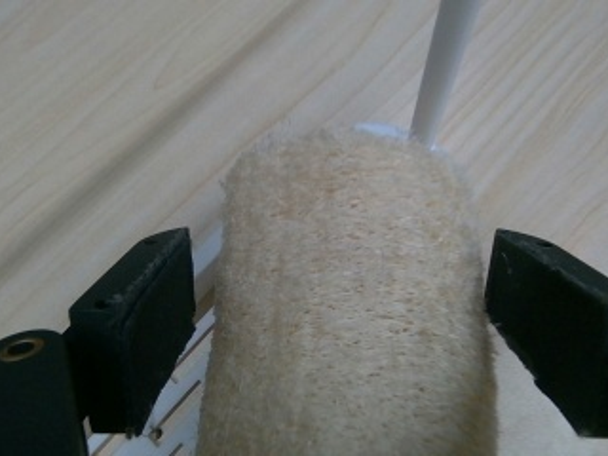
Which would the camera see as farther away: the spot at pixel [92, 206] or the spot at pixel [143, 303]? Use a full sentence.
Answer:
Between the spot at pixel [92, 206] and the spot at pixel [143, 303], the one lying at greater depth is the spot at pixel [92, 206].
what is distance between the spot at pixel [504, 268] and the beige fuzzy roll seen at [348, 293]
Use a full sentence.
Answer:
The actual distance between the spot at pixel [504, 268] and the beige fuzzy roll seen at [348, 293] is close to 0.035 m.
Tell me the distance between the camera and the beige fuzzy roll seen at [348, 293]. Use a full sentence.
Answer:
From where the picture was taken, the beige fuzzy roll seen at [348, 293] is about 0.086 m away.
